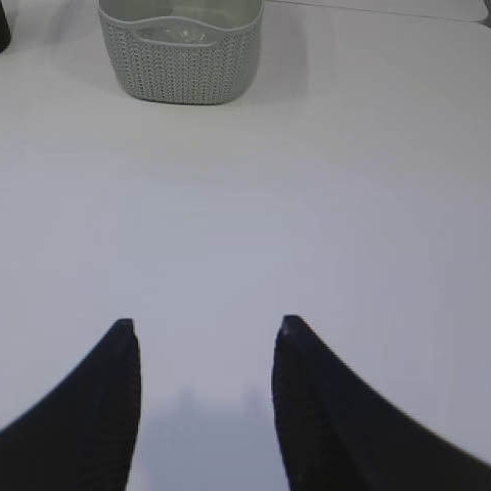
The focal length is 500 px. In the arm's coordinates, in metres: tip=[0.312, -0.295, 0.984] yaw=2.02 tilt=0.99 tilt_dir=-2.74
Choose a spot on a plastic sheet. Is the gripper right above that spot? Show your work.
Plastic sheet: pixel (178, 34)
Going straight down, the gripper lands at: (175, 461)
Offset right in the image ≈ -0.005 m
Offset up in the image ≈ 0.338 m
Image right, in the arm's axes = (cos(yaw), sin(yaw)) = (cos(2.02), sin(2.02)) = (-0.434, 0.901)
Image up, in the arm's axes = (-sin(yaw), cos(yaw)) = (-0.901, -0.434)
Move = offset right × image right + offset up × image up = -0.005 × (-0.434, 0.901) + 0.338 × (-0.901, -0.434) = (-0.302, -0.151) m
New position = tip + move = (0.312, -0.295) + (-0.302, -0.151) = (0.010, -0.446) m
Length of the move = √((-0.302)² + (-0.151)²) = 0.338 m
Lined up (within 0.02 m)? 0.338 ≥ 0.02, so no
